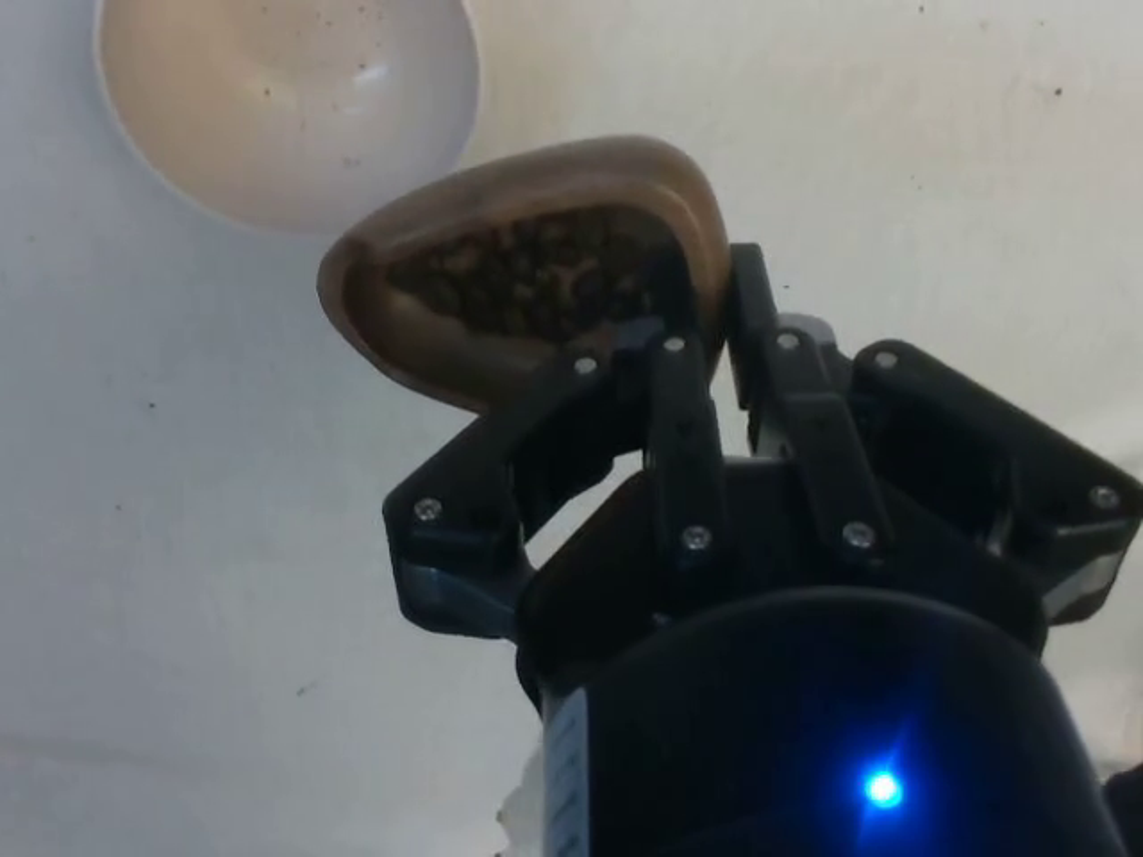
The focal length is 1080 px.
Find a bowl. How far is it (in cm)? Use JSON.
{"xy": [288, 99], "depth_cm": 39.6}
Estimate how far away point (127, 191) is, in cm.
42.3
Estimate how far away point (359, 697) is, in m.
0.651
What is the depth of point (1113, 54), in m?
0.429
